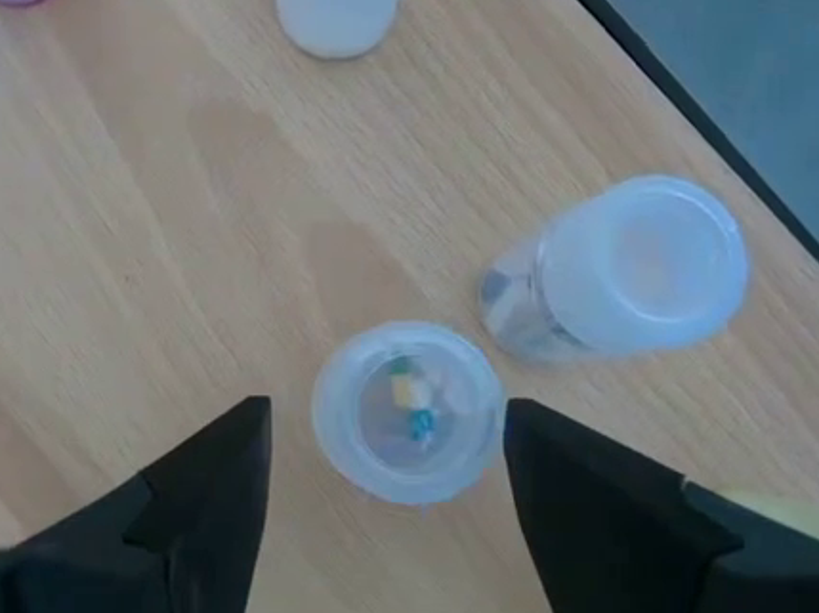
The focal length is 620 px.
Camera's view: is leftward or rightward the way to push the small whitish medicine bottle @ [621, 285] so it ends up touching the white bottle @ [336, 14]?
Leftward
If the wrist camera were remounted upside down, on which side of the gripper would the small whitish medicine bottle @ [621, 285] show up in its photos, left or right?
Left
If pixel rows were numbered from the bottom of the photo upward, which of the small whitish medicine bottle @ [621, 285] or the white bottle @ [336, 14] would sit on a higher-numbered row?
The white bottle
